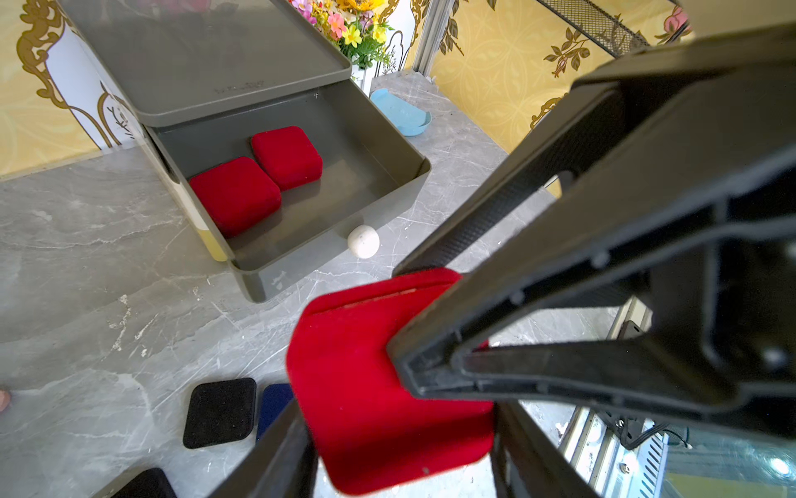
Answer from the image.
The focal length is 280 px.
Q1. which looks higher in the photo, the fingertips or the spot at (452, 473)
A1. the fingertips

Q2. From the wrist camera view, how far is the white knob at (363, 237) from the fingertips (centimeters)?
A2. 15.8

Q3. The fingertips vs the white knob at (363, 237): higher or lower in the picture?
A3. lower

